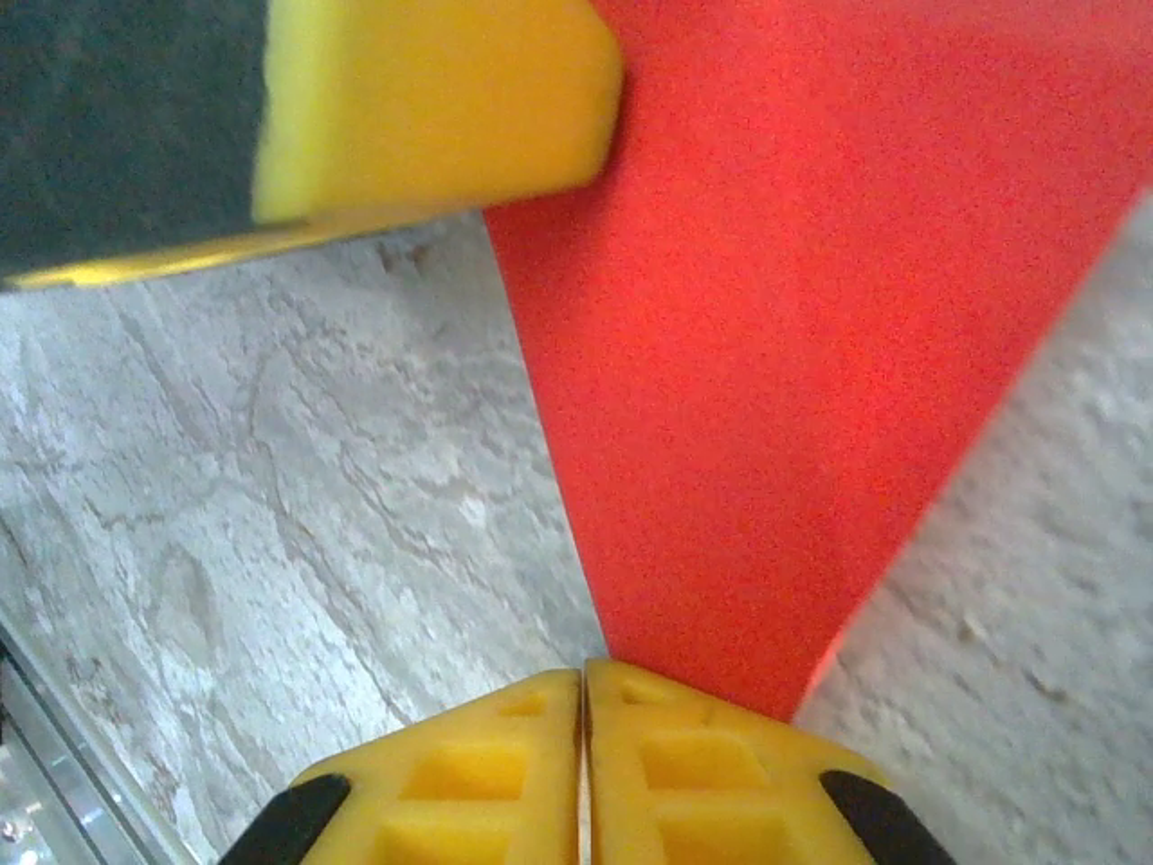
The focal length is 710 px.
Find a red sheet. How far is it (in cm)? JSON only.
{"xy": [854, 202], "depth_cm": 6.6}
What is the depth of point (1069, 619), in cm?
6.2
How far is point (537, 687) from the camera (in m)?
0.083
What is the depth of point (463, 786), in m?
0.073
